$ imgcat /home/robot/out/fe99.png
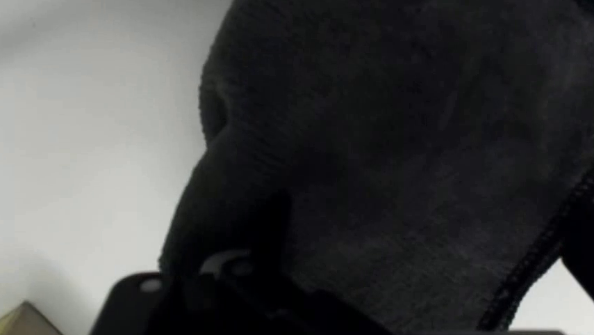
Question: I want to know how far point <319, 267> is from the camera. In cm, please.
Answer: 15.5

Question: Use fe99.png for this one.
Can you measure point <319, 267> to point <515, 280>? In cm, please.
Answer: 7.2

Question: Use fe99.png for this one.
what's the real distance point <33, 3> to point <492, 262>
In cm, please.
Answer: 17.4

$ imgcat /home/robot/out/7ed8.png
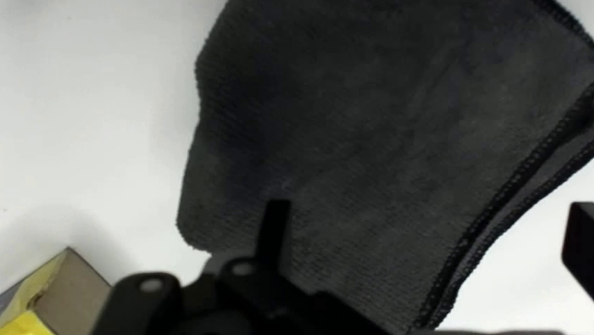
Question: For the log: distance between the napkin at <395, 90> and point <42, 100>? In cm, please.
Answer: 14.1

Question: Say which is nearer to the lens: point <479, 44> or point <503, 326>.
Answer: point <479, 44>

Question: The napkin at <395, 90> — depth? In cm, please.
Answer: 20.0

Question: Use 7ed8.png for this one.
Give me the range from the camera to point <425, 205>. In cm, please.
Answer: 21.5

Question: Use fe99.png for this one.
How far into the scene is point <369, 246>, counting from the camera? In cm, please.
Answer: 16.1

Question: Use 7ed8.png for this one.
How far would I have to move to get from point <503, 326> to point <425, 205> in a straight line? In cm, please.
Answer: 9.8

